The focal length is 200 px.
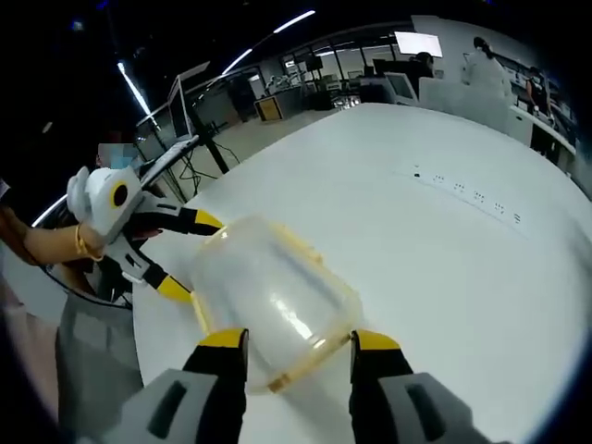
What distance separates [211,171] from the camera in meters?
2.733

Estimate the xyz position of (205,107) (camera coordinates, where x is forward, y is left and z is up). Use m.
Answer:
(4.221, 2.621, 3.731)

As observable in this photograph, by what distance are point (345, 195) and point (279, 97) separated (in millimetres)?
4637

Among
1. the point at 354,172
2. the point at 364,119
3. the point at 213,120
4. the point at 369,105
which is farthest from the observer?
the point at 213,120

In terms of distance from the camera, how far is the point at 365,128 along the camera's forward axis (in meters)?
0.515

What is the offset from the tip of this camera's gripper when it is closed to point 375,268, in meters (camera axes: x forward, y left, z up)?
(0.081, -0.078, 0.020)

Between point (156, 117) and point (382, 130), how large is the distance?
238.14 inches

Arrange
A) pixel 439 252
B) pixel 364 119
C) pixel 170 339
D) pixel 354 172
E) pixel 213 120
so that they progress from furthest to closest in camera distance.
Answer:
pixel 213 120, pixel 364 119, pixel 354 172, pixel 170 339, pixel 439 252

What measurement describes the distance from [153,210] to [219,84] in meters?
6.100

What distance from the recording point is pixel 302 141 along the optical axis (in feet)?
1.820

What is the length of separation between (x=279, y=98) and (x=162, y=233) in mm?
4544

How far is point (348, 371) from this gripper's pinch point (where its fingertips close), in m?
0.079

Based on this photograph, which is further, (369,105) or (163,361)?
(369,105)

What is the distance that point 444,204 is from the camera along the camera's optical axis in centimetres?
23.1

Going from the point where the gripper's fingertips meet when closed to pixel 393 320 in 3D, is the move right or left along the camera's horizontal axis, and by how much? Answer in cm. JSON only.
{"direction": "right", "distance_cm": 8.3}

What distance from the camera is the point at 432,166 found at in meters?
0.298

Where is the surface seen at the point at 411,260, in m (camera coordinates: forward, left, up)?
(0.198, -0.133, -0.027)

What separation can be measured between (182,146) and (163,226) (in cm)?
46.6

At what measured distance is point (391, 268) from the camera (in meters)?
0.201

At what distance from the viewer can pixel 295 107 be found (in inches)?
157.31

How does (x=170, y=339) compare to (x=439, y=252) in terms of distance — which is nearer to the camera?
(x=439, y=252)

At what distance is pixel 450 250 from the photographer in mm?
185

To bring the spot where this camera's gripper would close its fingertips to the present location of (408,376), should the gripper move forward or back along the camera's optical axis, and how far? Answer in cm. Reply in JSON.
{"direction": "back", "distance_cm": 7.8}

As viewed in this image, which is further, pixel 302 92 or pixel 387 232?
pixel 302 92

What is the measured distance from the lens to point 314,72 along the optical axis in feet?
11.954

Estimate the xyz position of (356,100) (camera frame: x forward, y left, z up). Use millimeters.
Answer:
(3437, -1337, 3091)

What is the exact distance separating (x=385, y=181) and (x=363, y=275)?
0.617ft
